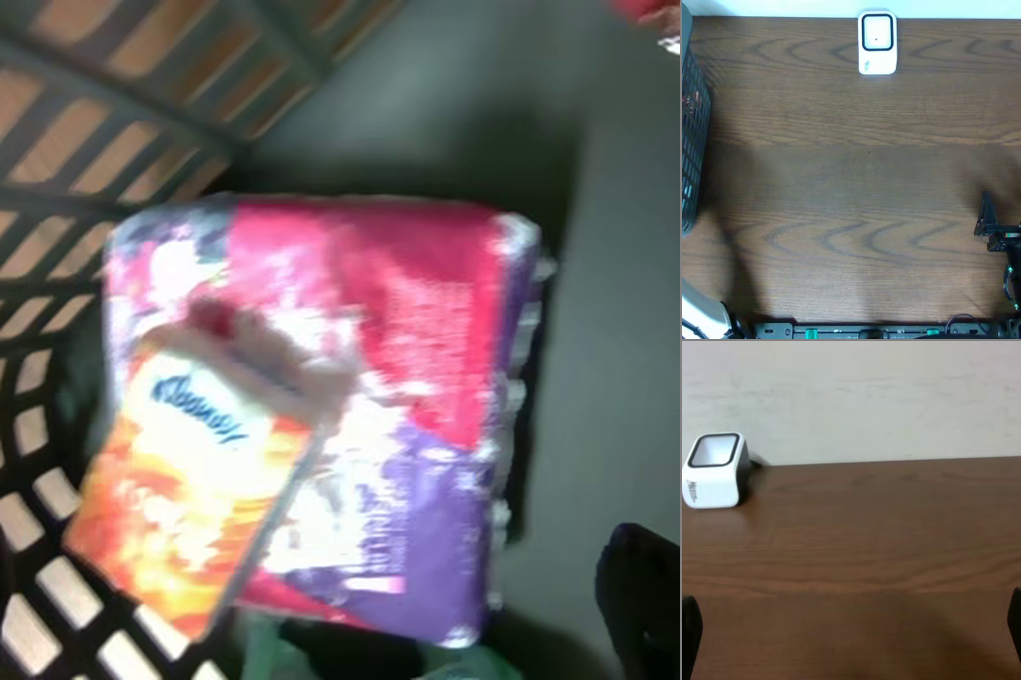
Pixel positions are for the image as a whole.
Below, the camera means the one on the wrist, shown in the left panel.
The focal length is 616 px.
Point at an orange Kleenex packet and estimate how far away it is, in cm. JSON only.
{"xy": [193, 480], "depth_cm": 16.3}
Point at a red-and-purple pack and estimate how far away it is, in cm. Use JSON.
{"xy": [409, 359], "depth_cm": 16.8}
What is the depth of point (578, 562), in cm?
22.0
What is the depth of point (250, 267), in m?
0.174
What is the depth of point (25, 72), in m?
0.119
